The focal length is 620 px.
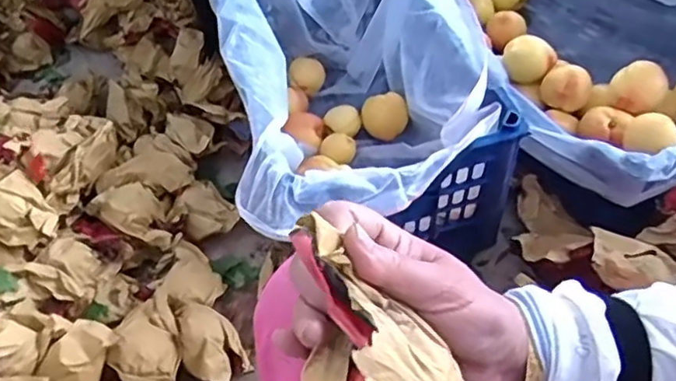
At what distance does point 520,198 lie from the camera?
91.5 cm

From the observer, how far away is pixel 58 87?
111.8 cm

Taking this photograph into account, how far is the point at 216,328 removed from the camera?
0.79 meters

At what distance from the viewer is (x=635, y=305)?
0.34 metres

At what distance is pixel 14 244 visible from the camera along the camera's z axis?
0.80 meters

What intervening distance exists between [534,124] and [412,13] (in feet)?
0.78

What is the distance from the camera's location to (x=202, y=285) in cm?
85.3

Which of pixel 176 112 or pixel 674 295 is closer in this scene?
pixel 674 295

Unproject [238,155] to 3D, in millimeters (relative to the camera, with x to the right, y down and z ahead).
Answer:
(-167, -59, 1040)

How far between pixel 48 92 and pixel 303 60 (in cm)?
47.3

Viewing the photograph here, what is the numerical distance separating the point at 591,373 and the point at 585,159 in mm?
544

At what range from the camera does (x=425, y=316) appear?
0.29m

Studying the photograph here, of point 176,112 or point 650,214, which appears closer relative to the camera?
point 650,214

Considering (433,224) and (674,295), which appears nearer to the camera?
(674,295)

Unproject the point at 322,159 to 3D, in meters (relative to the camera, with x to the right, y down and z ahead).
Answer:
(-0.023, -0.046, 0.919)

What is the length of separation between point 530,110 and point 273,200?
40.8 centimetres

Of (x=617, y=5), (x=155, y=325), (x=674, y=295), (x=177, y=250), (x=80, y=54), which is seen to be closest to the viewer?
(x=674, y=295)

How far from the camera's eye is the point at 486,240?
89.6 cm

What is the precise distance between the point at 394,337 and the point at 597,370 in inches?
4.71

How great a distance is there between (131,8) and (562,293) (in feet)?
3.38

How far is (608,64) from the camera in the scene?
3.451 ft

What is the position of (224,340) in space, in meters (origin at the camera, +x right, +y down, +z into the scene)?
(-0.142, 0.188, 0.787)

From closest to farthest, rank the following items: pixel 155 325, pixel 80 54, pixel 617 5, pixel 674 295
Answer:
pixel 674 295 < pixel 155 325 < pixel 617 5 < pixel 80 54
